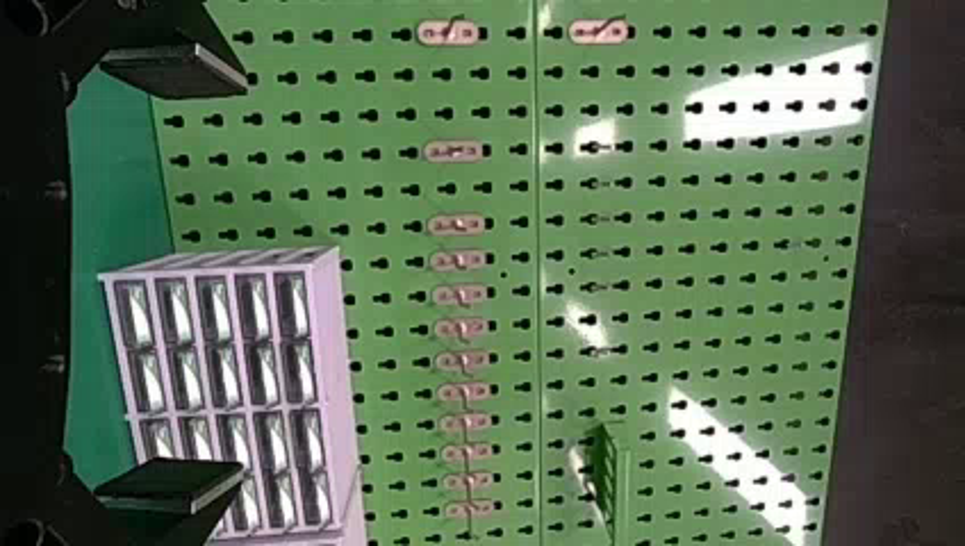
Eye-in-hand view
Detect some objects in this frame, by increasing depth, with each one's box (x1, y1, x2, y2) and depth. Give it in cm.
1. green pegboard: [155, 0, 885, 546]; 70.5 cm
2. green metal bracket: [592, 423, 633, 546]; 72.4 cm

